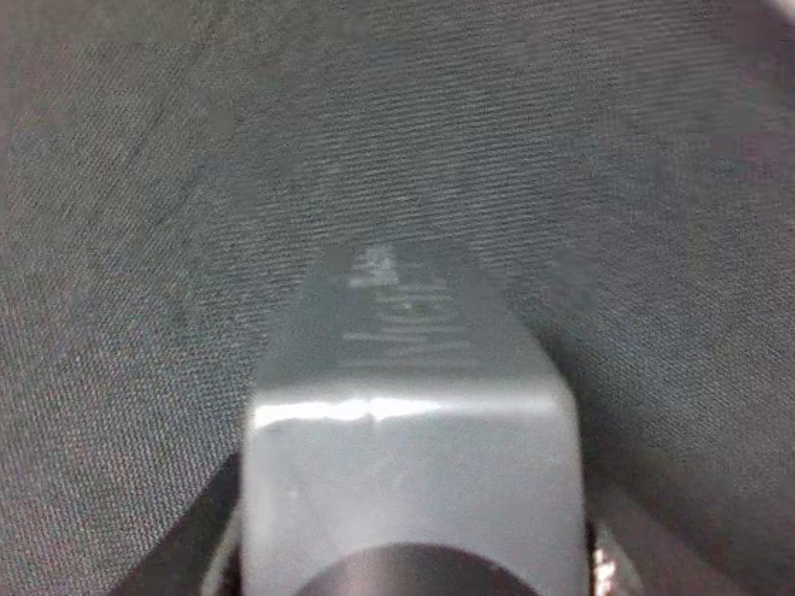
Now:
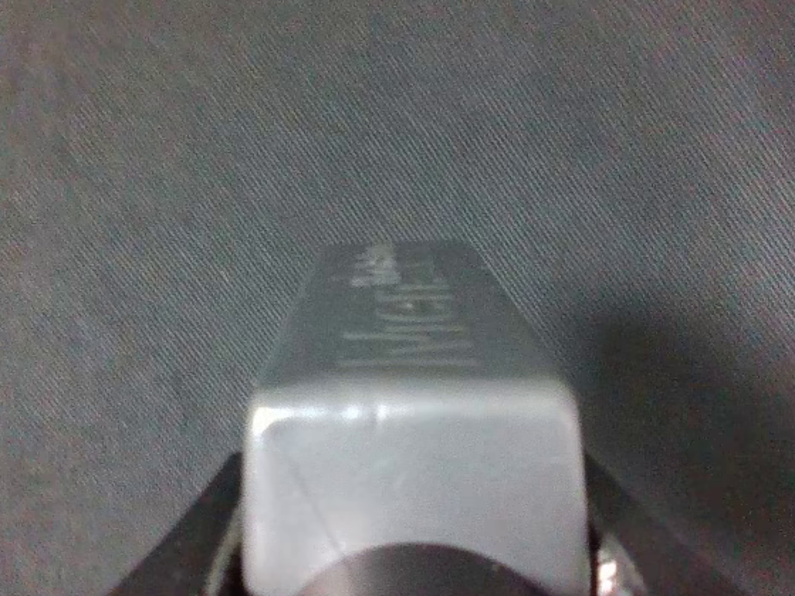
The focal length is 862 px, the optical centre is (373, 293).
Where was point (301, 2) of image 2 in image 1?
[506, 278]
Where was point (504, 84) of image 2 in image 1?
[679, 455]
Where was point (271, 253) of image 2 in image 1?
hidden
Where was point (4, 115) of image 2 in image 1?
[137, 252]
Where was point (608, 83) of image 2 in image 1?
[786, 502]
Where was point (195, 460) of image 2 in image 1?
out of view
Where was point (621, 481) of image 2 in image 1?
out of view
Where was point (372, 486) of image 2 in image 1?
moved
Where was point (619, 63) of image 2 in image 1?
out of view
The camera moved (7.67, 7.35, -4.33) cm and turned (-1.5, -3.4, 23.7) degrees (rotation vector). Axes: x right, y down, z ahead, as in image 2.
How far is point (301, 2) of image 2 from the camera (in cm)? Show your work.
Same point in image 1: (506, 278)
Lens distortion: small
Without the rotation = (506, 278) rotated by (1.5, 3.4, -23.7) degrees = (536, 192)
Shift in x = 536 − 301 = 235 px
Pixels from centre = 536 − 373 = 163 px
Depth = (focal length × move right − pixels from centre × move ahead) / shift = (862 × 7.67 − 163 × (-4.33)) / 235 = (6611.54 − (-705.79)) / 235 = 7317.33 / 235 = 31.1 cm
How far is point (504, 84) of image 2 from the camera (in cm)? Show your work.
Same point in image 1: (679, 455)
Lens distortion: small
Without the rotation = (679, 455) rotated by (1.5, 3.4, -23.7) degrees = (772, 286)
Shift in x = 772 − 504 = 268 px
Pixels from centre = 772 − 373 = 399 px
Depth = (focal length × move right − pixels from centre × move ahead) / shift = (862 × 7.67 − 399 × (-4.33)) / 268 = (6611.54 − (-1727.67)) / 268 = 8339.21 / 268 = 31.1 cm
